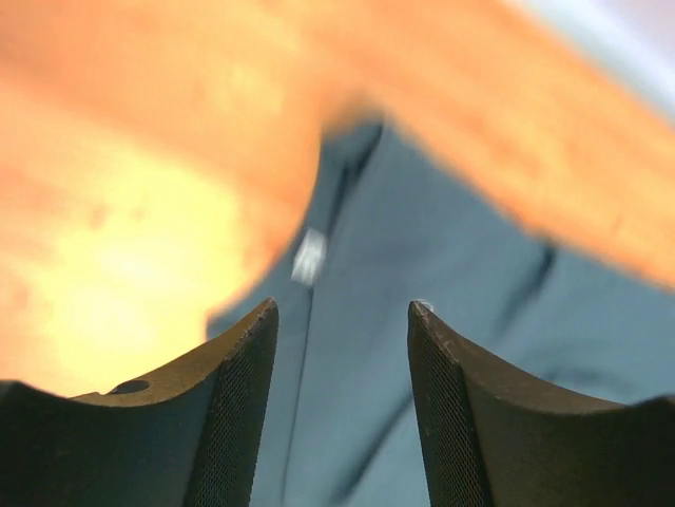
> Report the depth difference of the spot at (440,300) with respect to the spot at (118,304).
A) 10.4 cm B) 17.5 cm C) 3.7 cm D) 6.2 cm
D) 6.2 cm
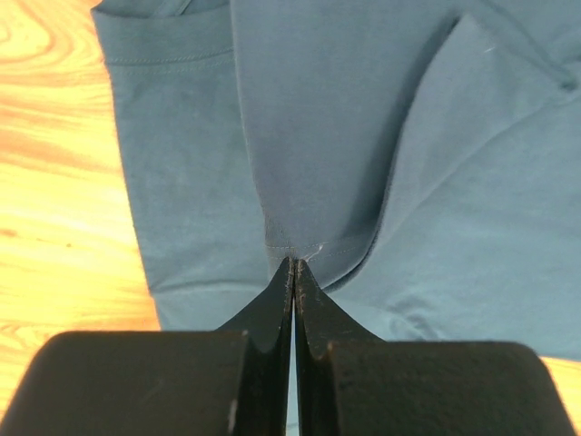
> Report the depth difference of the spot at (177,215) with respect to the spot at (243,59).
A) 5.2 cm B) 3.5 cm C) 7.6 cm
B) 3.5 cm
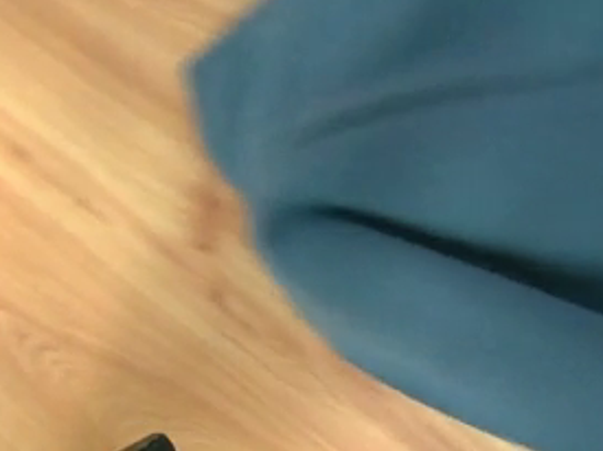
> Report the depth difference of the spot at (55,222) with respect to the spot at (367,163).
A) 18.0 cm B) 25.7 cm
A) 18.0 cm
